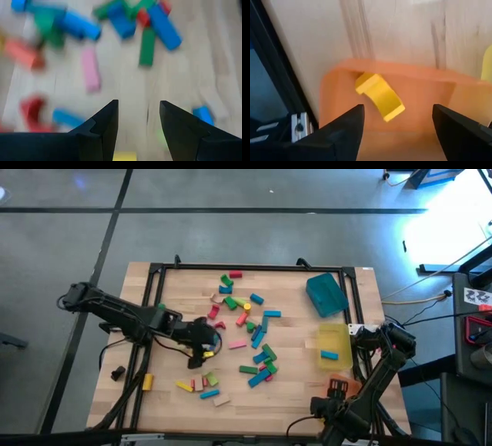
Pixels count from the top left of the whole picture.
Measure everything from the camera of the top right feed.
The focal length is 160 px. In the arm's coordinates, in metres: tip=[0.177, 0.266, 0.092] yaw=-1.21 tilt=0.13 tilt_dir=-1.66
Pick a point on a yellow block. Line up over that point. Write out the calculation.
Yellow block: pixel (379, 96)
Going straight down, the gripper lands at: (386, 73)
Offset right in the image ≈ -0.010 m
Offset up in the image ≈ -0.027 m
Image right, in the arm's axes = (cos(yaw), sin(yaw)) = (cos(-1.21), sin(-1.21)) = (0.353, -0.936)
Image up, in the arm's axes = (-sin(yaw), cos(yaw)) = (0.936, 0.353)
Move = offset right × image right + offset up × image up = -0.010 × (0.353, -0.936) + (-0.027) × (0.936, 0.353) = (-0.029, 0.000) m
Target = tip + move = (0.177, 0.266) + (-0.029, 0.000) = (0.148, 0.266) m
Length of the move = √((-0.029)² + 0.000²) = 0.029 m
Lined up before the move (within 0.02 m)? 0.029 ≥ 0.02, so no
